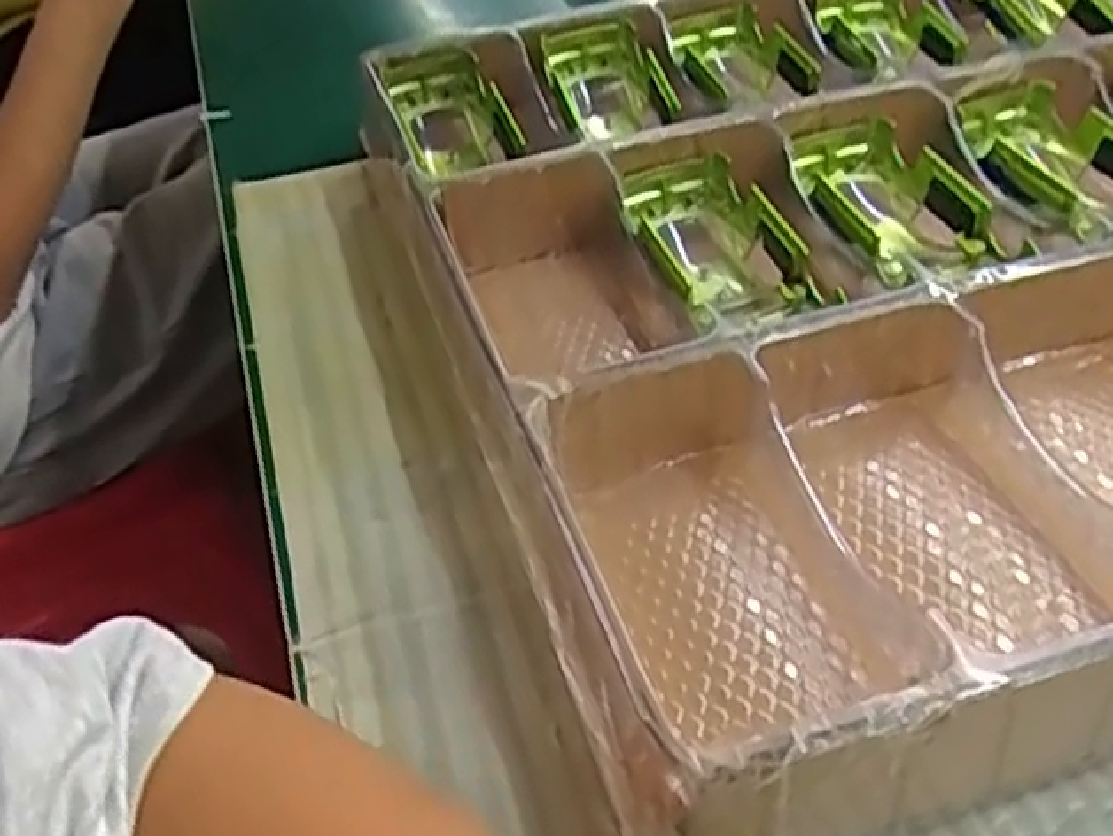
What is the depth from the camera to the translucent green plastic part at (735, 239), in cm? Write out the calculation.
Edges: (621, 178), (826, 303)
Physical size across the line of sight ≈ 10.0 cm
Size in the image = √((826 - 621)² + (303 - 178)²) = 240 px
Focal length ≈ 1120 px
Distance = focal length × physical size / size in the image = 1120 × 10.0 / 240 = 46.7 cm
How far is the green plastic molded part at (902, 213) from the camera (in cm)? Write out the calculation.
Edges: (793, 136), (1001, 254)
Physical size across the line of sight ≈ 10.4 cm
Size in the image = √((1001 - 793)² + (254 - 136)²) = 239 px
Distance = focal length × physical size / size in the image = 1120 × 10.4 / 239 = 48.7 cm
